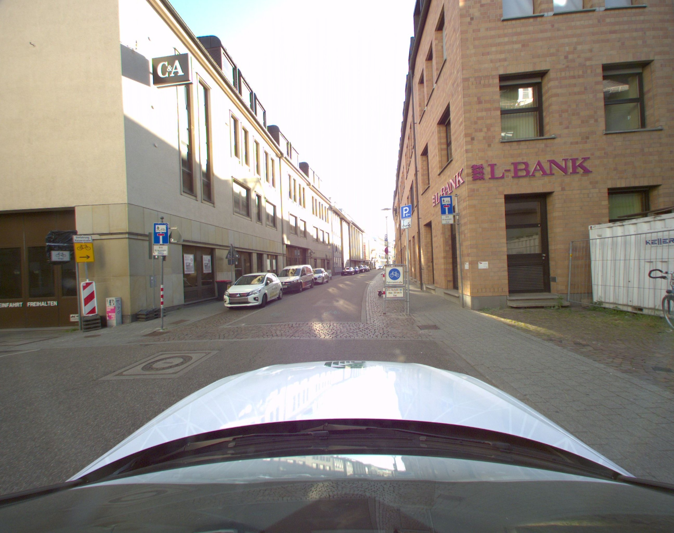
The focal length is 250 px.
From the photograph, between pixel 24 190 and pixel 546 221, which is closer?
pixel 546 221

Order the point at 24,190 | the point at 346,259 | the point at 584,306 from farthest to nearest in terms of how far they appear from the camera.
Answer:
1. the point at 346,259
2. the point at 24,190
3. the point at 584,306

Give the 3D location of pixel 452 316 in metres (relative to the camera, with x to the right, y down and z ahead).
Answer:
(3.22, 1.46, 7.30)

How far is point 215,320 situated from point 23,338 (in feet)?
16.8

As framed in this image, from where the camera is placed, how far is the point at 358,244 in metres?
70.3

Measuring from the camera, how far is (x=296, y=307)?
32.7 ft

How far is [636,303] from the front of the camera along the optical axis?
6180 millimetres

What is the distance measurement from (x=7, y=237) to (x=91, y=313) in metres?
4.97

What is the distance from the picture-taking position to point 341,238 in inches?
2071

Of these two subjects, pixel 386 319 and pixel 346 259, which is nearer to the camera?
pixel 386 319

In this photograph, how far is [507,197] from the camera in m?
8.25

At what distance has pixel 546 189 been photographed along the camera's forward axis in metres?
7.83

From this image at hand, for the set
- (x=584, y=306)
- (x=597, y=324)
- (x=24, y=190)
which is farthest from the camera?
(x=24, y=190)

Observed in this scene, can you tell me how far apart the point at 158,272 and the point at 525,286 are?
43.0 ft

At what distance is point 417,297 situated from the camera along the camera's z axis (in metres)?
11.4

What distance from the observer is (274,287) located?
1233cm

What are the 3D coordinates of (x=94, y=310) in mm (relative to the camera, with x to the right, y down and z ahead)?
(-7955, 1442, 8104)

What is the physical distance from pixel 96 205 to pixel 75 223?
107cm

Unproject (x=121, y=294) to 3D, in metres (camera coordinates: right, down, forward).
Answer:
(-7.42, 0.98, 8.50)

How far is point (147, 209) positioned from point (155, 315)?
3.84m

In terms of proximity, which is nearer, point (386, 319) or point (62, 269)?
point (386, 319)

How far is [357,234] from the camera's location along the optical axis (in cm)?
7033

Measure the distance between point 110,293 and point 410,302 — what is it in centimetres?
1085
